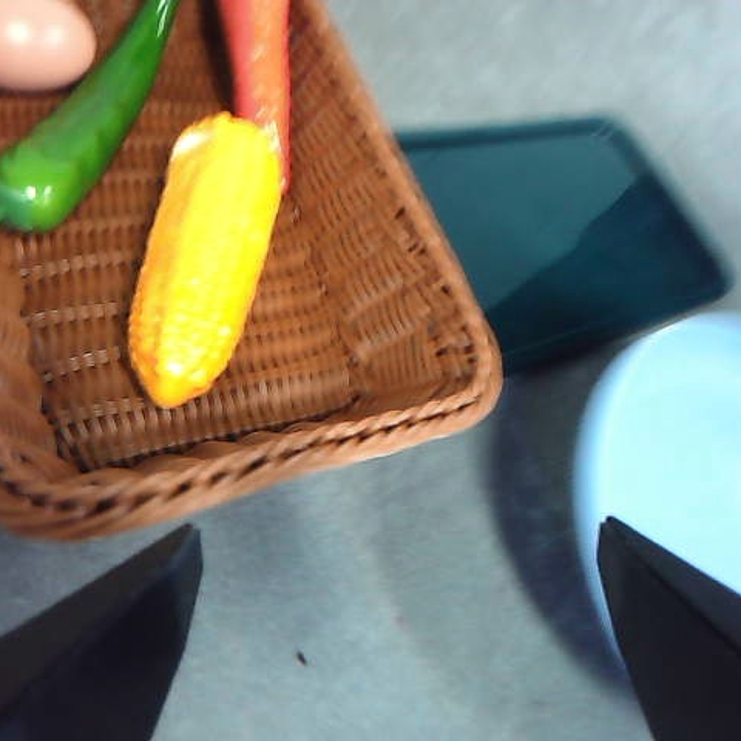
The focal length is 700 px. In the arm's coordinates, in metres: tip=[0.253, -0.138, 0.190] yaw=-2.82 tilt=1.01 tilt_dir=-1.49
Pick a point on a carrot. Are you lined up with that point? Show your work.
Carrot: at (260, 68)
Going straight down, the gripper lands at: (237, 705)
Error right in the image ≈ -0.037 m (measured parallel to the ground, though from here the point appears right of the landing spot)
Error up in the image ≈ 0.266 m
Image right, in the arm's axes = (cos(yaw), sin(yaw)) = (cos(-2.82), sin(-2.82)) = (-0.949, -0.316)
Image up, in the arm's axes = (-sin(yaw), cos(yaw)) = (0.316, -0.949)
Move = error right * image right + error up * image up = -0.037 * (-0.949, -0.316) + 0.266 * (0.316, -0.949) = (0.119, -0.241) m
New position = tip + move = (0.253, -0.138) + (0.119, -0.241) = (0.372, -0.379) m
Distance to move = sqrt(0.119^2 + (-0.241)^2) = 0.269 m
Lined up (within 0.02 m)? 0.269 >= 0.02, so no
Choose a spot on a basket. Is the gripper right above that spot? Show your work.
Basket: at (406, 334)
Going straight down, the gripper lands at: (237, 705)
Error right in the image ≈ 0.047 m
Error up in the image ≈ 0.145 m
Image right, in the arm's axes = (cos(yaw), sin(yaw)) = (cos(-2.82), sin(-2.82)) = (-0.949, -0.316)
Image up, in the arm's axes = (-sin(yaw), cos(yaw)) = (0.316, -0.949)
Move = error right * image right + error up * image up = 0.047 * (-0.949, -0.316) + 0.145 * (0.316, -0.949) = (0.001, -0.152) m
New position = tip + move = (0.253, -0.138) + (0.001, -0.152) = (0.254, -0.290) m
Distance to move = sqrt(0.001^2 + (-0.152)^2) = 0.152 m
Lined up (within 0.02 m)? 0.152 >= 0.02, so no
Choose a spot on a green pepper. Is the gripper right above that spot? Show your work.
Green pepper: at (73, 131)
Going straight down, the gripper lands at: (237, 705)
Error right in the image ≈ -0.104 m
Error up in the image ≈ 0.198 m
Image right, in the arm's axes = (cos(yaw), sin(yaw)) = (cos(-2.82), sin(-2.82)) = (-0.949, -0.316)
Image up, in the arm's axes = (-sin(yaw), cos(yaw)) = (0.316, -0.949)
Move = error right * image right + error up * image up = -0.104 * (-0.949, -0.316) + 0.198 * (0.316, -0.949) = (0.161, -0.155) m
New position = tip + move = (0.253, -0.138) + (0.161, -0.155) = (0.414, -0.293) m
Distance to move = sqrt(0.161^2 + (-0.155)^2) = 0.223 m
Lined up (within 0.02 m)? 0.223 >= 0.02, so no
